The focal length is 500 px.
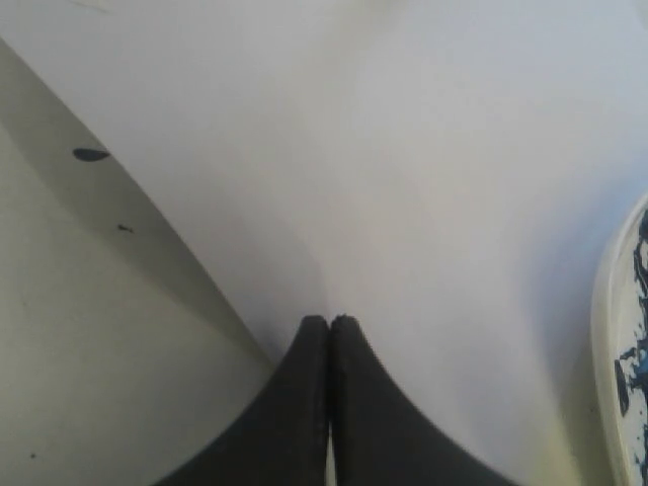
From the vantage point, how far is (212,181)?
12.8 cm

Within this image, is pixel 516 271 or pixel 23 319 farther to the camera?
pixel 516 271

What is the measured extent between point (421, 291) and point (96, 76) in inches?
4.22

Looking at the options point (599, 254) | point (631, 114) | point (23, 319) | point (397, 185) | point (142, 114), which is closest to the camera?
point (23, 319)

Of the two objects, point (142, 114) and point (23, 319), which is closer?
point (23, 319)

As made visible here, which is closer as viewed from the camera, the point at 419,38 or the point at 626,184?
the point at 419,38

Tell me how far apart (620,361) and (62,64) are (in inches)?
8.20

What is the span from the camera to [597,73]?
9.98 inches

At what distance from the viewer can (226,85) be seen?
0.453 ft

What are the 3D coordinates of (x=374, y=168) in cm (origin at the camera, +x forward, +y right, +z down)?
(15.8, 1.6, -1.7)

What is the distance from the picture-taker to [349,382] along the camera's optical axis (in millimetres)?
86

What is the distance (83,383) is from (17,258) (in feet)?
0.093

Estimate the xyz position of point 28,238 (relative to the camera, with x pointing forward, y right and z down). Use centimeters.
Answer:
(10.4, -6.0, 0.4)

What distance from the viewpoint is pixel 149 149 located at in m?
0.122

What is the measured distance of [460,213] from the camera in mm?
173

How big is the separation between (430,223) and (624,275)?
9.6cm

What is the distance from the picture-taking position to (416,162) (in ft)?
0.552

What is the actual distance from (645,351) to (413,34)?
154 millimetres

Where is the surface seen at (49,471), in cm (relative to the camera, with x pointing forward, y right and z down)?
(9.4, -5.1, 4.7)

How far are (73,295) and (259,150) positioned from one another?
0.059m

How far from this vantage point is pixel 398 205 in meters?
0.159

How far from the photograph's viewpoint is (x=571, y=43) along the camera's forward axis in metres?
0.248

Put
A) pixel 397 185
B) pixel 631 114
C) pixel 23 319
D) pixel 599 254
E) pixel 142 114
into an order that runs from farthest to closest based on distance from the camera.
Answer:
pixel 631 114 > pixel 599 254 > pixel 397 185 > pixel 142 114 > pixel 23 319
